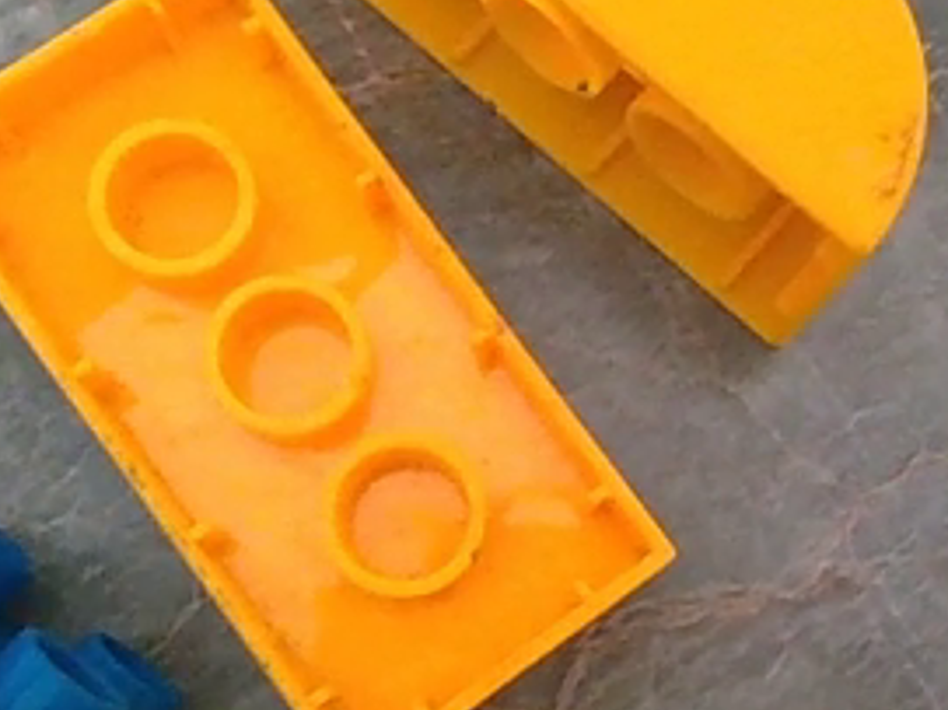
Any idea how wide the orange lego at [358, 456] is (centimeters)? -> 3.1 centimeters, roughly.
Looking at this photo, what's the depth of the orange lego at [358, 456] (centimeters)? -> 11.0 centimeters or so.
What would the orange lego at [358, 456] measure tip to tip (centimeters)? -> Best guess, 6.3 centimeters.
